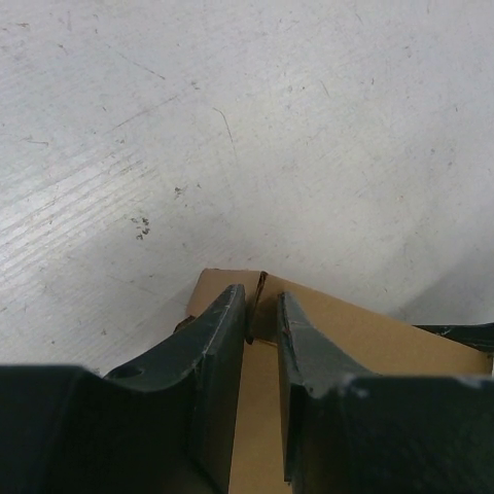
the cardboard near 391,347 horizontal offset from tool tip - right: 2.1 inches
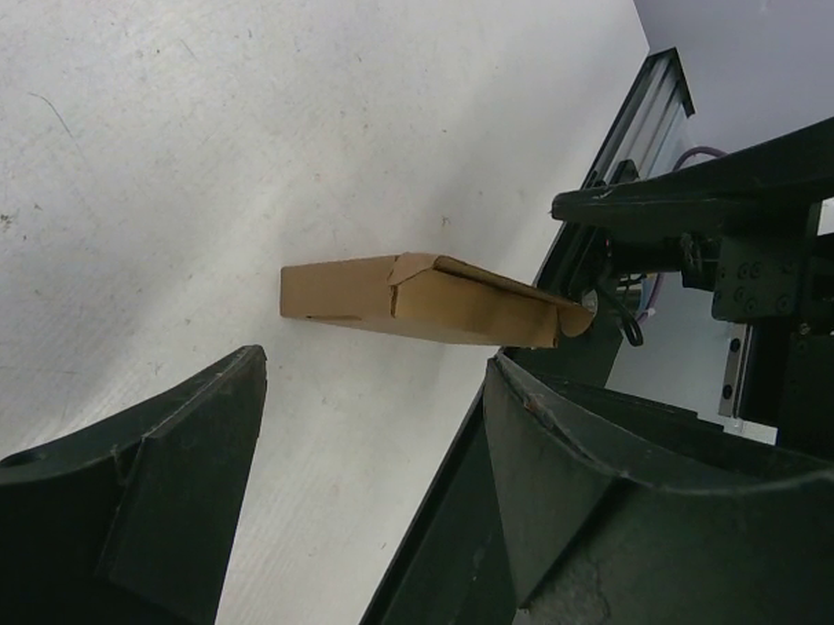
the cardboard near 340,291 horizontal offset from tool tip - left: 0.7 inches
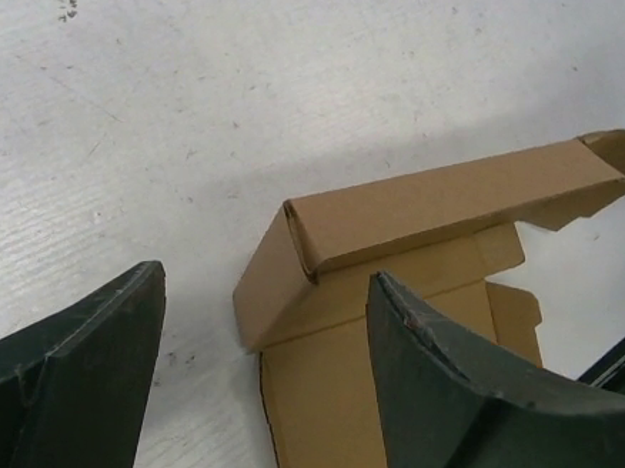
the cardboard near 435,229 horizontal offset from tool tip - right: 2.1 inches
